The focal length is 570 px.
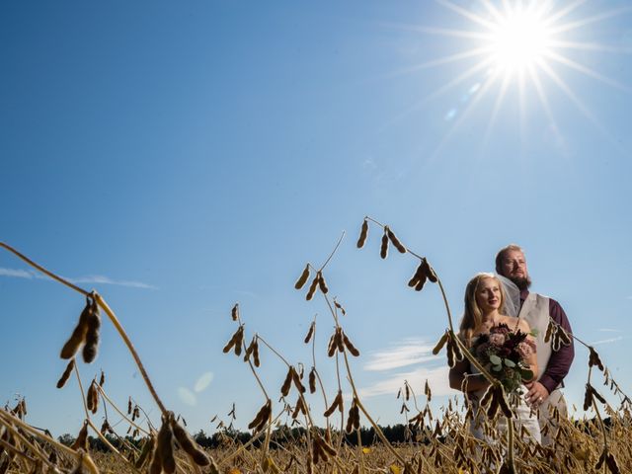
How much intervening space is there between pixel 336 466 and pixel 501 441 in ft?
3.56

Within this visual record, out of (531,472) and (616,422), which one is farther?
(616,422)

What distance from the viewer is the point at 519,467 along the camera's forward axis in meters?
2.56

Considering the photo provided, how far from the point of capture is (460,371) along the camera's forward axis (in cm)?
562

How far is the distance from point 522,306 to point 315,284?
199 inches

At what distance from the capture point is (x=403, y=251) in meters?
1.72

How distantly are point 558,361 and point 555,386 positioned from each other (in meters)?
0.25

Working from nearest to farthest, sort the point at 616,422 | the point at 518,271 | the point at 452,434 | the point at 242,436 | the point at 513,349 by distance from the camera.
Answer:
1. the point at 452,434
2. the point at 616,422
3. the point at 513,349
4. the point at 518,271
5. the point at 242,436

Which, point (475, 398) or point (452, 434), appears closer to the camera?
point (452, 434)

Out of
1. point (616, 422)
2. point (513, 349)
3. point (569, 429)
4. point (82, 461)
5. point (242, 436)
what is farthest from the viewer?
point (242, 436)

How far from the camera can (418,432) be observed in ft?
12.9

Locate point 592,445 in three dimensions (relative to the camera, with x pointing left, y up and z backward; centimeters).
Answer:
(-163, -123, -338)

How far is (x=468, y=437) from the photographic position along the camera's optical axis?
115 inches

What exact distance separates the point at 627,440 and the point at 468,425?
1.47 m

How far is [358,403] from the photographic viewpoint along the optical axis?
162 centimetres

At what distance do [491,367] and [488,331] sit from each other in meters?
0.62

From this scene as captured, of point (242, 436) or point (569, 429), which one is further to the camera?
point (242, 436)

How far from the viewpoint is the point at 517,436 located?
9.09 ft

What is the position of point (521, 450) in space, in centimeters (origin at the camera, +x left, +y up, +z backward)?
(-99, -103, -276)

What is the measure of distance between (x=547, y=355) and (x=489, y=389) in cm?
504

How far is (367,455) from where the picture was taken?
25.0 feet

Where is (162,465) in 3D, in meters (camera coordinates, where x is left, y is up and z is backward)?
(0.23, -0.35, -0.87)

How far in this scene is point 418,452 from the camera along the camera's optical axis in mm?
2520
